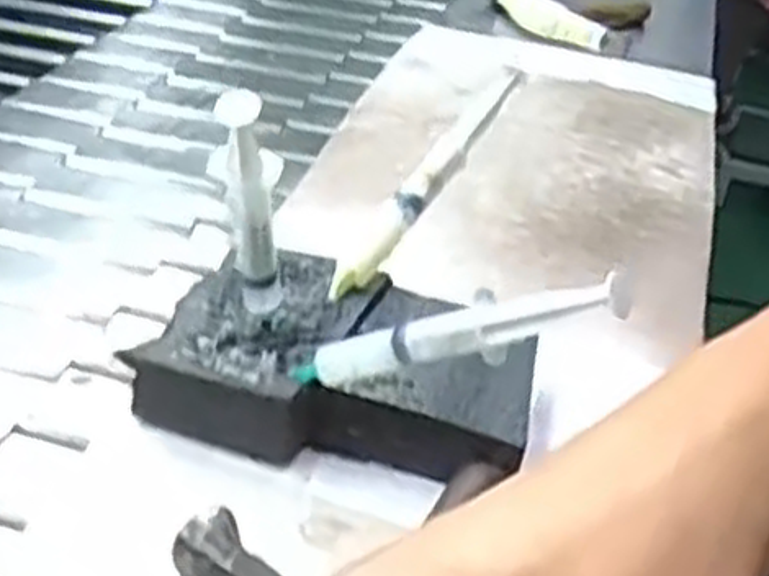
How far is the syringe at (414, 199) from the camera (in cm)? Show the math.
Endpoints: (514, 68), (331, 300)
Physical size ≈ 14.1 cm
Apparent size = √((514 - 331)² + (300 - 68)²) = 295 px
Focal length ≈ 1150 px
Distance = focal length × physical size / apparent size = 1150 × 14.1 / 295 = 55.0 cm
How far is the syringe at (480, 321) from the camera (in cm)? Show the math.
Endpoints: (290, 376), (628, 291)
Physical size ≈ 13.1 cm
Apparent size = √((628 - 290)² + (376 - 291)²) = 349 px
Distance = focal length × physical size / apparent size = 1150 × 13.1 / 349 = 43.2 cm
